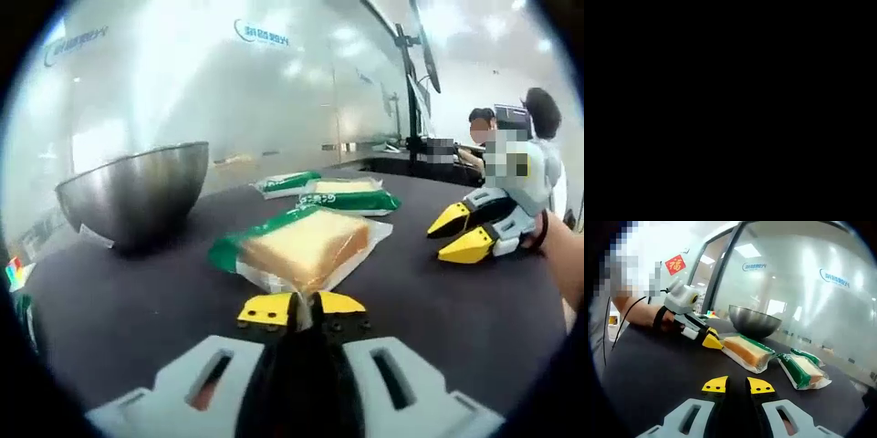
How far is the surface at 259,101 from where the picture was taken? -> 52.2cm
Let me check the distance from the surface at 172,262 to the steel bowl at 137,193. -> 8.8cm
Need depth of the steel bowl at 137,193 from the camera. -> 14.8cm
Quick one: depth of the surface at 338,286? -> 13.9cm
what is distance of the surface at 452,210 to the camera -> 16.1cm
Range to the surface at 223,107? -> 44.8cm
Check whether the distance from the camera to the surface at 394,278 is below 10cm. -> no
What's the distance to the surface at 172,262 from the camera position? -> 18.6cm
